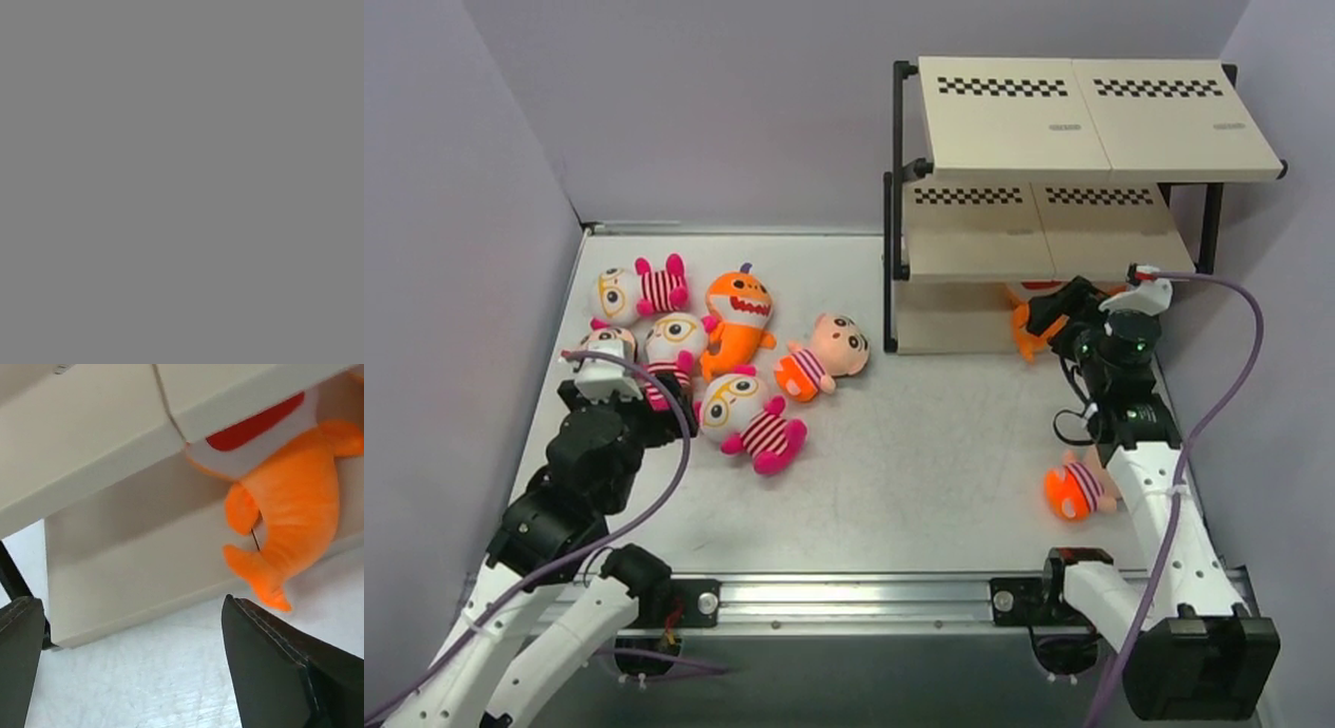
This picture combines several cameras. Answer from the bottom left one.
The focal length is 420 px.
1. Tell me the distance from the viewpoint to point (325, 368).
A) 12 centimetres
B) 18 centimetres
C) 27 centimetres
B) 18 centimetres
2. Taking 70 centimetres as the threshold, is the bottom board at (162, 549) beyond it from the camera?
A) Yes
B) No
B) No
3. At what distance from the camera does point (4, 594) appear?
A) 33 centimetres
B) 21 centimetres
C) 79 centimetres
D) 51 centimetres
D) 51 centimetres
